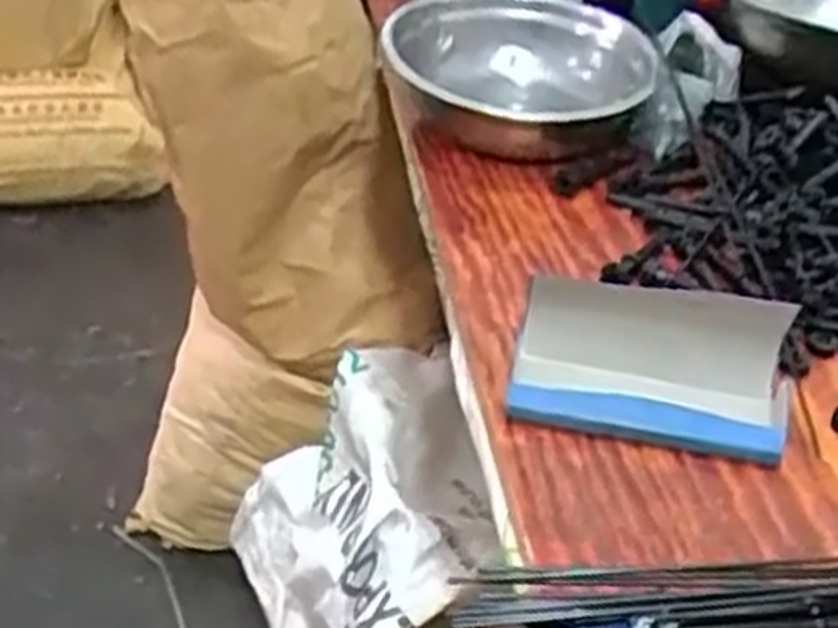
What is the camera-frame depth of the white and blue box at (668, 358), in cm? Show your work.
Opposite edges: (515, 340), (787, 386)
Physical size parallel to the image plane ≈ 16.1 cm
Apparent size = sqrt((787 - 515)^2 + (386 - 340)^2) = 276 px
Focal length ≈ 1170 px
Depth = focal length * physical size / apparent size = 1170 * 16.1 / 276 = 68.2 cm
